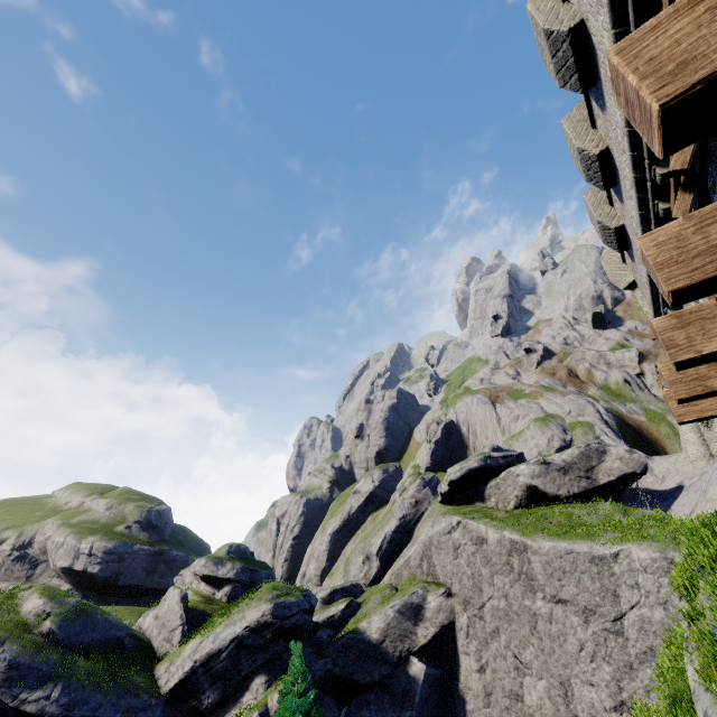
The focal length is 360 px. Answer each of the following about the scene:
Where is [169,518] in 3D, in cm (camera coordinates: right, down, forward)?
(-3168, 2679, 6016)

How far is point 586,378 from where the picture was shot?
220 ft

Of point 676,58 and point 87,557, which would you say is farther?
point 87,557

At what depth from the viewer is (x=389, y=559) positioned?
1756 inches

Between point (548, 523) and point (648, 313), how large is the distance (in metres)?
23.7

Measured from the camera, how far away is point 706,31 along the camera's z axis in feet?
4.58

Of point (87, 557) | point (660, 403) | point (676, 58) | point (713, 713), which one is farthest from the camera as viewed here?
point (660, 403)

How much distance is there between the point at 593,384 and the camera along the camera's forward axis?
6506 centimetres

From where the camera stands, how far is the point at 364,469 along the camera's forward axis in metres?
77.5

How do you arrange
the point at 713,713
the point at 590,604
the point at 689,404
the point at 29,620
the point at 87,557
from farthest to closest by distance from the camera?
the point at 87,557
the point at 29,620
the point at 590,604
the point at 713,713
the point at 689,404

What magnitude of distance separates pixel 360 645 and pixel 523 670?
1289 centimetres

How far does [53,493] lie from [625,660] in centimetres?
8277

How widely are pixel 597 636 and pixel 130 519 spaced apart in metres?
58.1

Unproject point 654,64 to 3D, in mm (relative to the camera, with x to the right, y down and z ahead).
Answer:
(1228, -1218, 1485)

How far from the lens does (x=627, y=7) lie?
4.87 meters

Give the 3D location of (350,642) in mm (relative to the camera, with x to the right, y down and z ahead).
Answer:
(-720, 24335, 30719)

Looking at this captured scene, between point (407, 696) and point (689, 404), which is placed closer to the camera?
point (689, 404)

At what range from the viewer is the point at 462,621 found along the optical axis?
31.1 m

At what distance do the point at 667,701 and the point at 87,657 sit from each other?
35099 mm

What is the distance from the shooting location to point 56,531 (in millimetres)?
49094

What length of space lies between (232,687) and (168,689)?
179 inches

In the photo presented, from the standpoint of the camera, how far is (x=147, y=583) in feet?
157

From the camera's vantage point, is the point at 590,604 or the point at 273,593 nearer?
the point at 590,604
